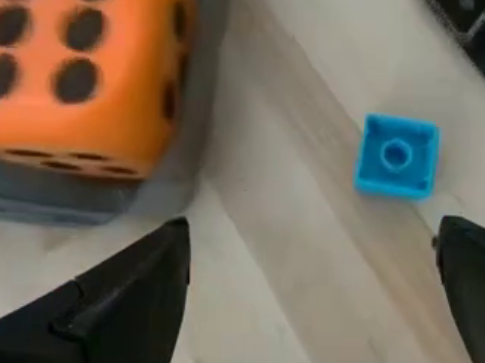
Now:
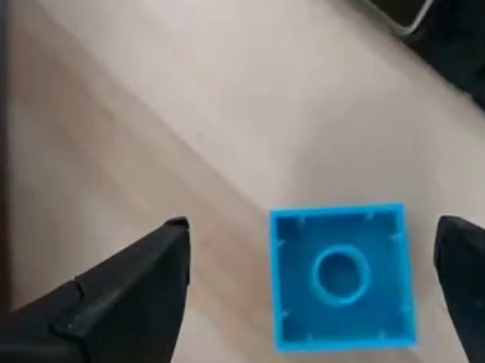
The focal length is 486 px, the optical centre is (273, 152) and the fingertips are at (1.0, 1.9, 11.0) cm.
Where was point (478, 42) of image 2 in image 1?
out of view
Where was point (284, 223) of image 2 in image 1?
[371, 121]
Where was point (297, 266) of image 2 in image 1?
[374, 144]
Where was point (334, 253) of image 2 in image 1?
[395, 142]
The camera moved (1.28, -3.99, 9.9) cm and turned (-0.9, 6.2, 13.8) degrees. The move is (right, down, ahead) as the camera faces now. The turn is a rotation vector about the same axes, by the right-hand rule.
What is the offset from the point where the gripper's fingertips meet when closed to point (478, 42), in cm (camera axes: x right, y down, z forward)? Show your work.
Match in image 1: out of view, so can't triangulate
Depth ≈ 13.5 cm
Right of the camera = (x - centre x) · depth / focal length = (478 - 273) · 13.5 / 486 = 5.7 cm
Down from the camera = (y - centre y) · depth / focal length = (42 - 152) · 13.5 / 486 = -3.1 cm
From the fingertips = (right, down, depth) - fingertips = (5.7, -3.1, 13.5) - (1.0, 1.9, 11.0) = (4.7, -5.0, 2.5) cm
Between the fingers? no
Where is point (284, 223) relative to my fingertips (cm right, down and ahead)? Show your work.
Match in image 1: (371, 121)
Lens distortion: small
With the camera's turn undone = (371, 121) rotated by (0.9, -6.2, -13.8) degrees = (307, 98)
Parallax in y = 98 - 223 = -125 px
Pixels from centre = 98 - 152 = -54 px
Depth = (focal length · move down - pixels from centre · move ahead) / parallax = (486 · (-3.99) - (-54) · 9.9) / (-125) = (-1939.14 - (-534.6)) / (-125) = -1404.54 / (-125) = 11.2 cm
Right of the camera = (x - centre x) · depth / focal length = (284 - 273) · 11.2 / 486 = 0.3 cm
Down from the camera = (y - centre y) · depth / focal length = (223 - 152) · 11.2 / 486 = 1.6 cm
From the fingertips = (right, down, depth) - fingertips = (0.3, 1.6, 11.2) - (1.0, 1.9, 11.0) = (-0.7, -0.3, 0.2) cm
Between the fingers? yes
